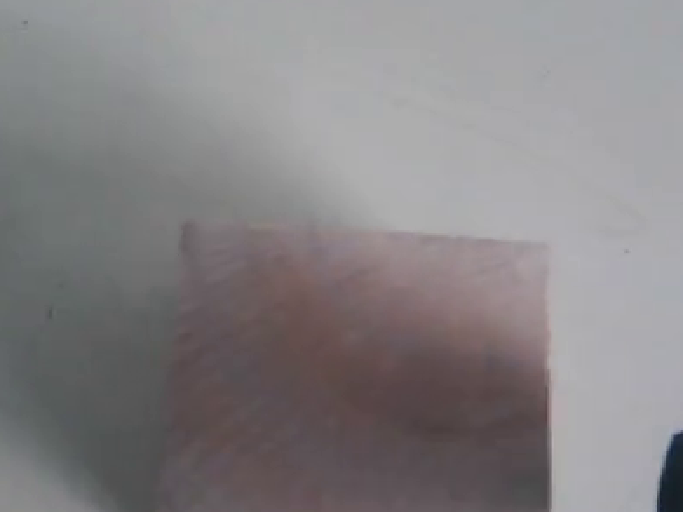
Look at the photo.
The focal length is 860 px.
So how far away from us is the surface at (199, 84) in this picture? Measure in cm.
21.8 cm
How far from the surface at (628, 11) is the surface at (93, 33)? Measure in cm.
14.4 cm
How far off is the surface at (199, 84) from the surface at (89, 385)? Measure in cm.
8.0 cm
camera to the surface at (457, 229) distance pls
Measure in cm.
22.0 cm
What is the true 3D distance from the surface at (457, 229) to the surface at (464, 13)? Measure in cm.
6.0 cm
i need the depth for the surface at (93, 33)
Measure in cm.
21.7 cm
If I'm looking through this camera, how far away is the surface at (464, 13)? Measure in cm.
23.3 cm
